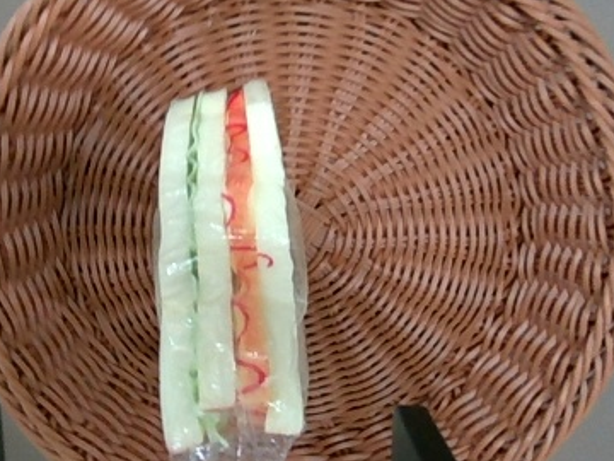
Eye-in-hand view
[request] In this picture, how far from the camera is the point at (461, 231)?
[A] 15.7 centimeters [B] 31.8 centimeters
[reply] [B] 31.8 centimeters
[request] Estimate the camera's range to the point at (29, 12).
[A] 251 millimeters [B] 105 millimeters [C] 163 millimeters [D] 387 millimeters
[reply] [A] 251 millimeters
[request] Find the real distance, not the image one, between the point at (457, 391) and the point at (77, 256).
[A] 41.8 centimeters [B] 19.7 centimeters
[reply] [B] 19.7 centimeters
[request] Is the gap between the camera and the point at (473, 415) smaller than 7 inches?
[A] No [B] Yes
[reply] [A] No
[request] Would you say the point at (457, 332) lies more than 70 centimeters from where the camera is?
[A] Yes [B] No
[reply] [B] No
